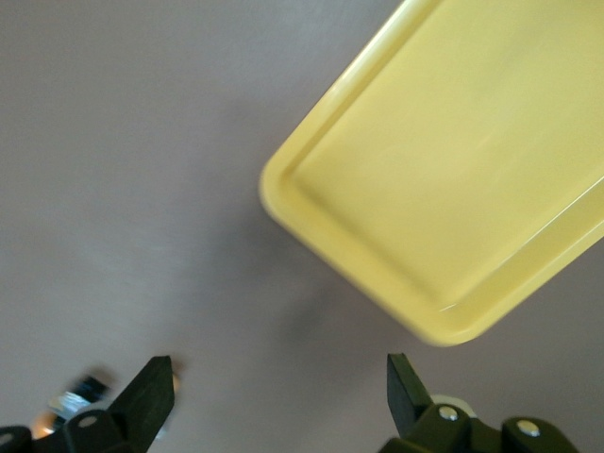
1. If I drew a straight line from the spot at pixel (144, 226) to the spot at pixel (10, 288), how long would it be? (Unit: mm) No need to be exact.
164 mm
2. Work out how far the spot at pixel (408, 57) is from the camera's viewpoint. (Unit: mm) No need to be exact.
292 mm
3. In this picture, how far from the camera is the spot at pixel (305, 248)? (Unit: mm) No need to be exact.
352 mm
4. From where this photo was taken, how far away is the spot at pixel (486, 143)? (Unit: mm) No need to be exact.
316 mm
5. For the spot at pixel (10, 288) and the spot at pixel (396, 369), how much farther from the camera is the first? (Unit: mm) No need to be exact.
238 mm
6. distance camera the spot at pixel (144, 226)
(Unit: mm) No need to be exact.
346 mm
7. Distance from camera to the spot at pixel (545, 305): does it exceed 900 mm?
no
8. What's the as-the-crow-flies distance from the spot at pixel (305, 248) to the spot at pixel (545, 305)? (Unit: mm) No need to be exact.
255 mm
